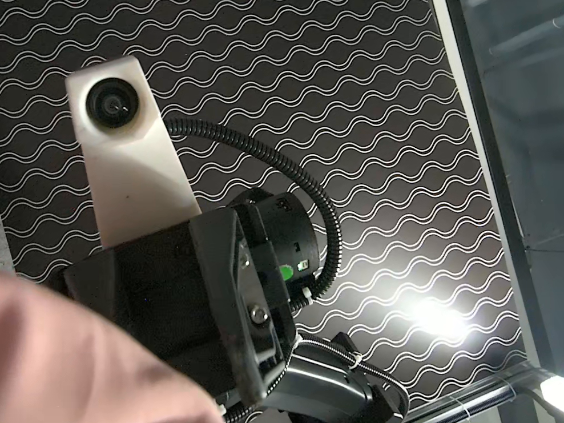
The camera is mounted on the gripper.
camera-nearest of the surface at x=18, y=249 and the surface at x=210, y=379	the surface at x=210, y=379
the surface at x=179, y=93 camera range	68.3cm
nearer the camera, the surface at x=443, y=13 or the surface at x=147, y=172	the surface at x=147, y=172
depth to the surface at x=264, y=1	73.7cm
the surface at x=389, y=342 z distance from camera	83.9cm
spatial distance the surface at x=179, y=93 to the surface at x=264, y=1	24.8cm
